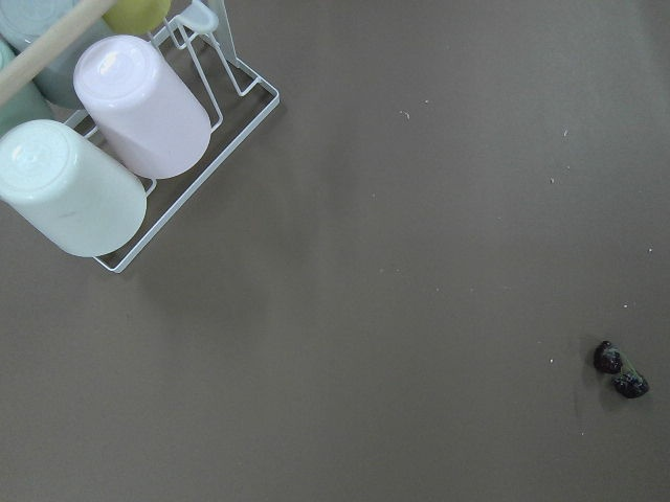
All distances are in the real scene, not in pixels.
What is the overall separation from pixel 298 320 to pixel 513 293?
20.4 centimetres

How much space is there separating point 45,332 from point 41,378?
0.039 metres

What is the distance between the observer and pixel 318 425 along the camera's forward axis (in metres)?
0.424

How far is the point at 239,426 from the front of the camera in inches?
16.50

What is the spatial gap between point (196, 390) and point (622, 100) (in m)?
0.515

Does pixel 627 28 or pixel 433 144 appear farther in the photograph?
pixel 627 28

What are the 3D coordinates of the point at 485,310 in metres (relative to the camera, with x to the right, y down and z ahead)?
(0.140, 0.053, 0.456)

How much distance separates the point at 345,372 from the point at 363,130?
235 millimetres

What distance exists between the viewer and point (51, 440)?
0.405 metres

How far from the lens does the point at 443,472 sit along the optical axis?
16.72 inches

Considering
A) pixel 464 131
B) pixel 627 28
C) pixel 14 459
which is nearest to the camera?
pixel 14 459

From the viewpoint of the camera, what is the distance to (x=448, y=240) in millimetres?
467

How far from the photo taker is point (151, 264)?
17.35 inches

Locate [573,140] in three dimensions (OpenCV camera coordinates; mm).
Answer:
(243, -116, 498)

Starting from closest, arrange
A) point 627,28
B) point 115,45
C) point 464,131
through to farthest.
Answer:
1. point 115,45
2. point 464,131
3. point 627,28

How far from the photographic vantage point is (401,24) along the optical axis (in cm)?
50.9

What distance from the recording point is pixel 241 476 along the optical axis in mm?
411

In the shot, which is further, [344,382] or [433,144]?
[433,144]

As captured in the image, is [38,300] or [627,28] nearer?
[38,300]

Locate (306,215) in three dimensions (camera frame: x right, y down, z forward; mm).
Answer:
(-28, -36, 461)

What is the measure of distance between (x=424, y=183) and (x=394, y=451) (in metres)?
0.249

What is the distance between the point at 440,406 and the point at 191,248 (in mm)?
267

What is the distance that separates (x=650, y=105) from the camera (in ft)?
1.684
